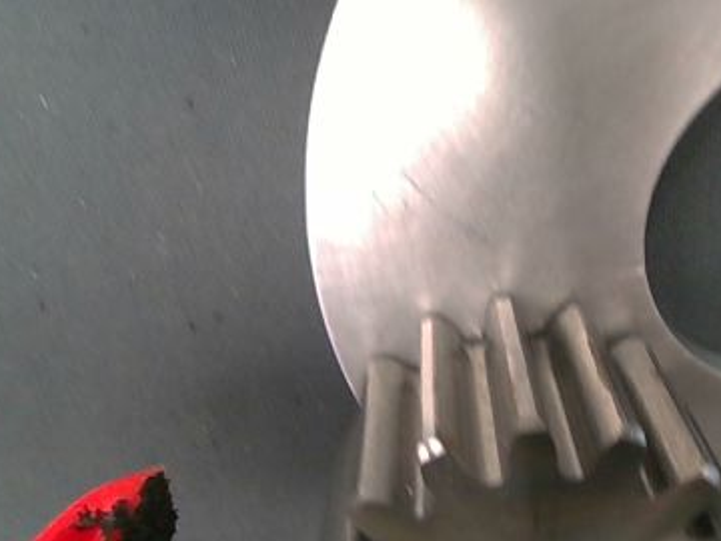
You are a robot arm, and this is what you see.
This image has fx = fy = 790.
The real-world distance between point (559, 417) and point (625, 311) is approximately 2.6 centimetres.
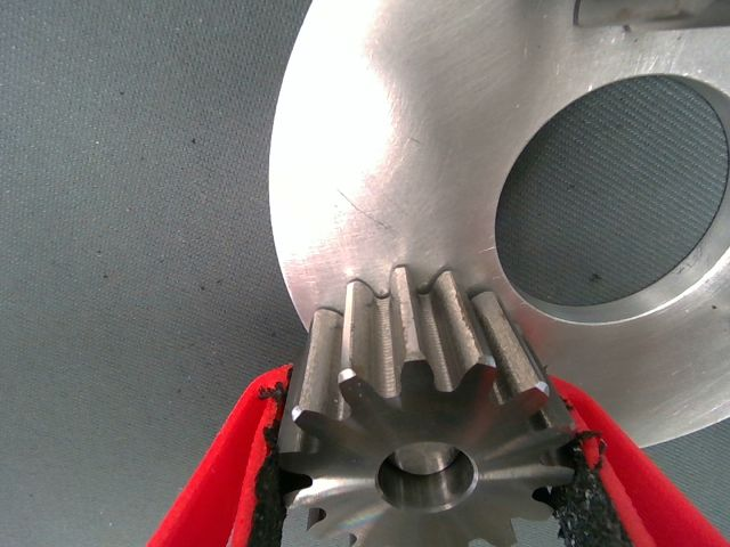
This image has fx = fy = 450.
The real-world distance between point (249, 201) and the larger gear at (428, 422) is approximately 5.6 centimetres.
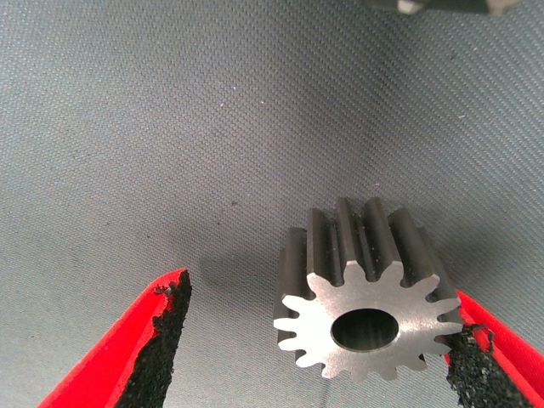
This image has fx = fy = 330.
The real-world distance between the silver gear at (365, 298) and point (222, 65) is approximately 5.8 centimetres.
